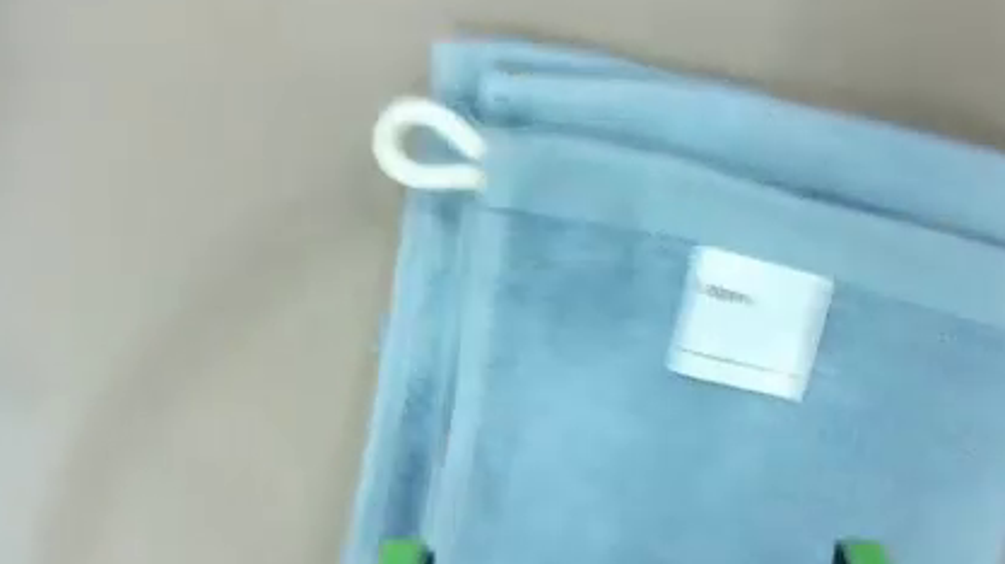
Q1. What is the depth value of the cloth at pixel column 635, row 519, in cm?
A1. Roughly 22.1 cm.

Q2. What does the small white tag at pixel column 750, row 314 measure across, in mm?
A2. It's about 33 mm across.

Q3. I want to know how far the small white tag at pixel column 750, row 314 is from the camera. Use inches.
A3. Somewhere near 8.2 in.

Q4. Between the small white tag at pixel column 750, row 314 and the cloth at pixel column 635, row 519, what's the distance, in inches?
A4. Roughly 2.4 in in a straight line.

